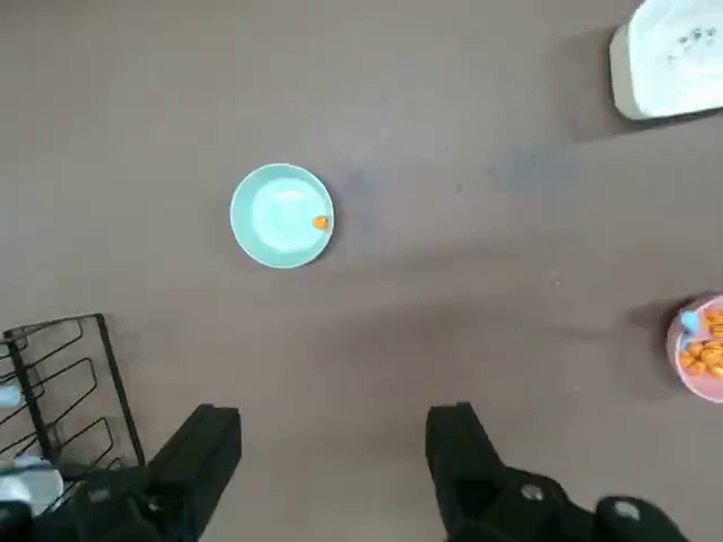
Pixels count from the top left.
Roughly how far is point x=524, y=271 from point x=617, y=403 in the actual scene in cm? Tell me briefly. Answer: The vector from point x=524, y=271 to point x=617, y=403 has a length of 22.3 centimeters.
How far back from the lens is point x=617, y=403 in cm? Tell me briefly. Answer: Along the camera's viewing axis, point x=617, y=403 is 57.7 centimeters out.
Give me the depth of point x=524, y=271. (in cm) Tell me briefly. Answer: Looking through the camera, point x=524, y=271 is about 55.0 centimeters away.
